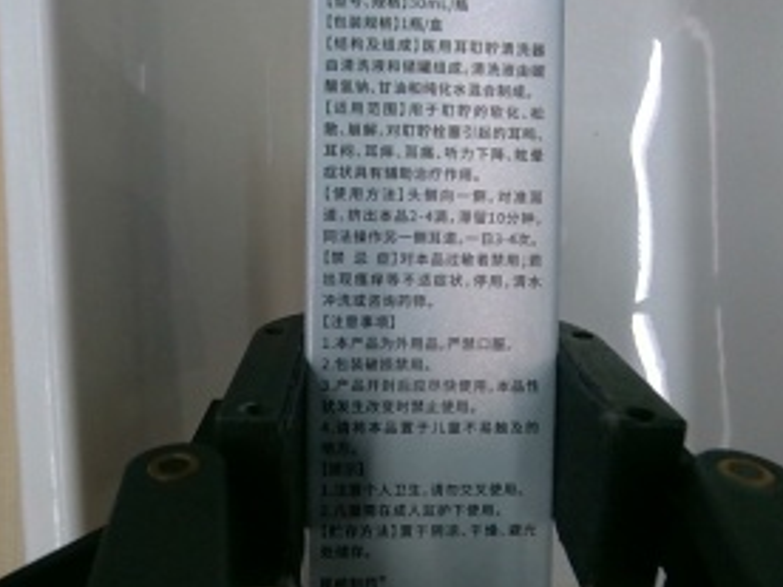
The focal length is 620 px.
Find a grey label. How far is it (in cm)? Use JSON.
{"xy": [438, 46], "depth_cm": 8.8}
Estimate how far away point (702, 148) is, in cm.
18.7
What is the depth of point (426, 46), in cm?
8.8
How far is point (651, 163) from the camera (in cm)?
18.9
